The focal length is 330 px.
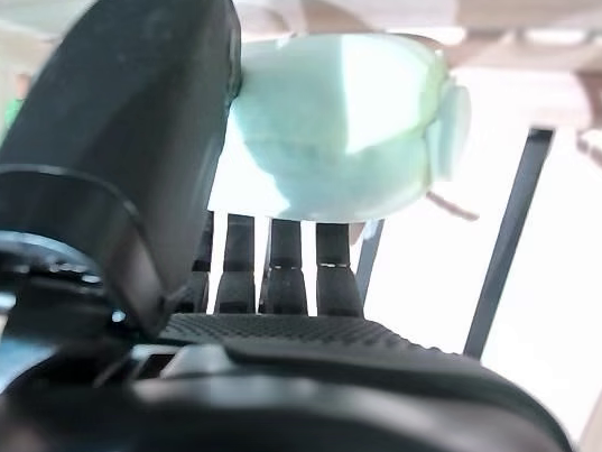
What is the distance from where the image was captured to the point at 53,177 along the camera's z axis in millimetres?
47

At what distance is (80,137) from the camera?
50mm

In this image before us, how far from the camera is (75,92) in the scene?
54 mm

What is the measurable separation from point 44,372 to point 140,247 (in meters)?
0.02

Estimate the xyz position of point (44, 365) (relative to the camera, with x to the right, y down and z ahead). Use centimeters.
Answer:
(-3.7, 2.0, 4.5)

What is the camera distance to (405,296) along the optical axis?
0.24m

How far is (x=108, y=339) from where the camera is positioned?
0.05 meters

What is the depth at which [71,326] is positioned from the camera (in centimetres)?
4.7

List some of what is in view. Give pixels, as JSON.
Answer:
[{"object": "pale stem", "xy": [340, 135]}]

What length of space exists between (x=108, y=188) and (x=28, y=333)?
0.02 metres

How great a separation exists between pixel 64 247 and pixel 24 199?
10 mm

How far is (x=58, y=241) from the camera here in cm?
4.4

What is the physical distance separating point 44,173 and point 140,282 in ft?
0.07

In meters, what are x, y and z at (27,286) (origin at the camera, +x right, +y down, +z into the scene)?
(-0.043, 0.010, 0.049)

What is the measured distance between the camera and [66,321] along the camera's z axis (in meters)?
0.05
